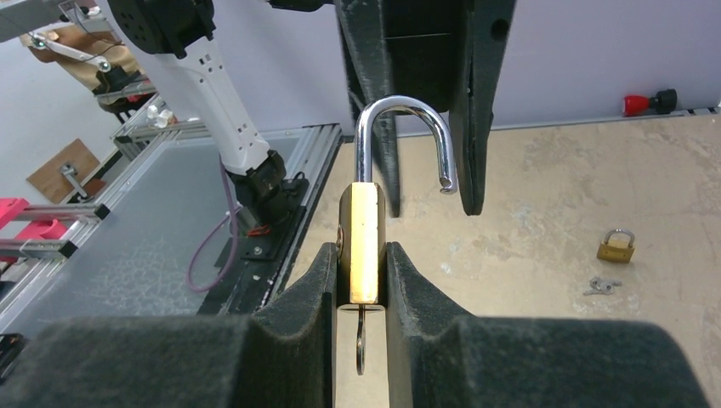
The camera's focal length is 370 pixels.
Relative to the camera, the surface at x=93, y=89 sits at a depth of 1619 mm.
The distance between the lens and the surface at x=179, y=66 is 440 mm.
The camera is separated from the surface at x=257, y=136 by 571 mm.
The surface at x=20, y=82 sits 2334 mm from the camera.
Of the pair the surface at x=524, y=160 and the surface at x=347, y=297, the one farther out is the surface at x=524, y=160.
